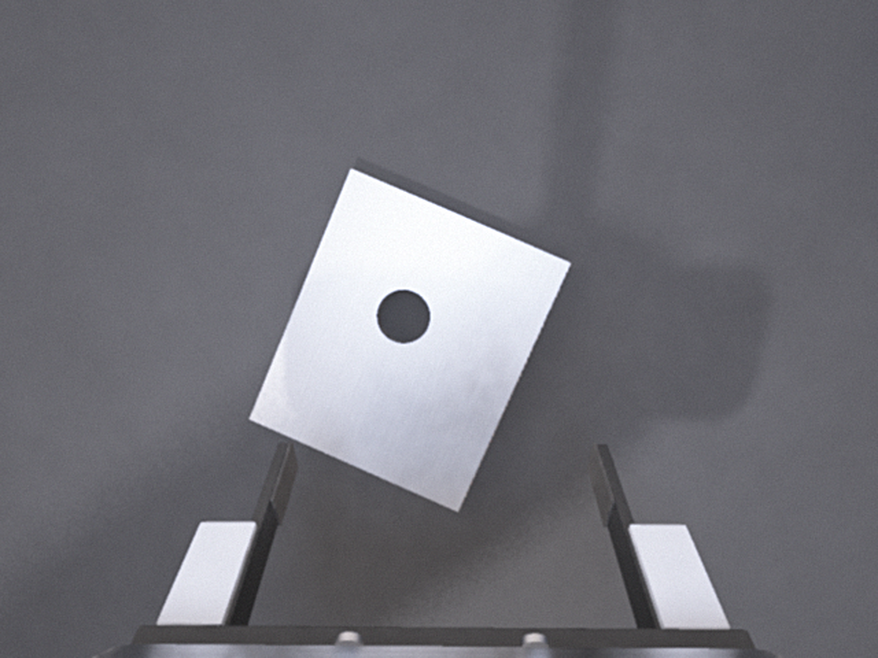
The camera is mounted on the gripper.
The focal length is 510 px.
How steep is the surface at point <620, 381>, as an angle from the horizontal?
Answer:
0°.
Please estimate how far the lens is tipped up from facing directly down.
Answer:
5°.
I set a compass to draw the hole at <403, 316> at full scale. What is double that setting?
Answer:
20 millimetres.
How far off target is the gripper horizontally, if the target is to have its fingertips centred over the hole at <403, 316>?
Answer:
42 millimetres.
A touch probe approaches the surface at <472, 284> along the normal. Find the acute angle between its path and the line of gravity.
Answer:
0°.
